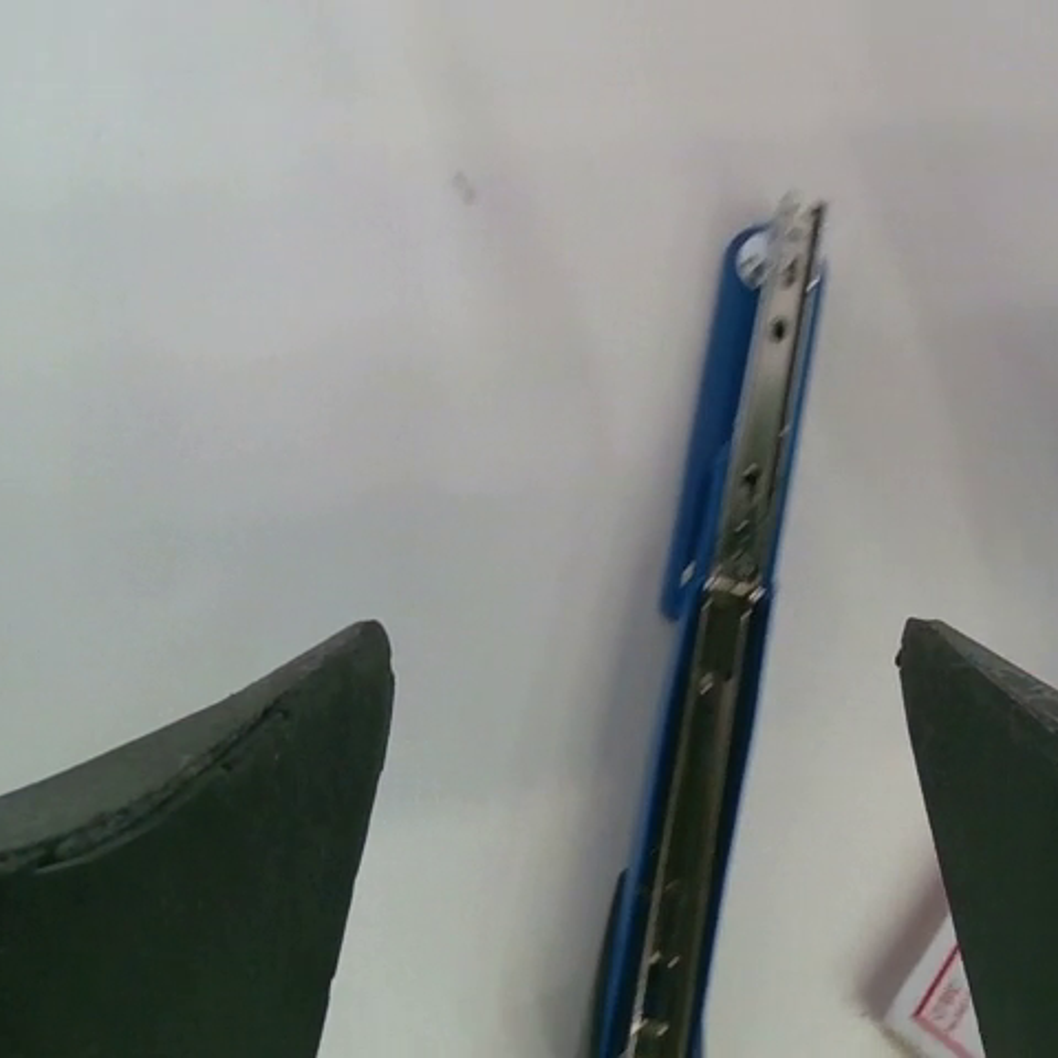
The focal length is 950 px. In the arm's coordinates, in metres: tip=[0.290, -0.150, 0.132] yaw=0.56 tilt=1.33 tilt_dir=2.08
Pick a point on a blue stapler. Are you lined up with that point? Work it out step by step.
Blue stapler: at (719, 567)
Going straight down, the gripper lands at: (561, 787)
Offset right in the image: about 0.037 m
Offset up in the image: about 0.056 m
Image right, in the arm's axes = (cos(yaw), sin(yaw)) = (cos(0.56), sin(0.56)) = (0.847, 0.531)
Image up, in the arm's axes = (-sin(yaw), cos(yaw)) = (-0.531, 0.847)
Move = offset right * image right + offset up * image up = 0.037 * (0.847, 0.531) + 0.056 * (-0.531, 0.847) = (0.002, 0.067) m
Goal = tip + move = (0.290, -0.150) + (0.002, 0.067) = (0.292, -0.083) m
Distance to move = sqrt(0.002^2 + 0.067^2) = 0.067 m
Lined up (within 0.02 m)? 0.067 >= 0.02, so no
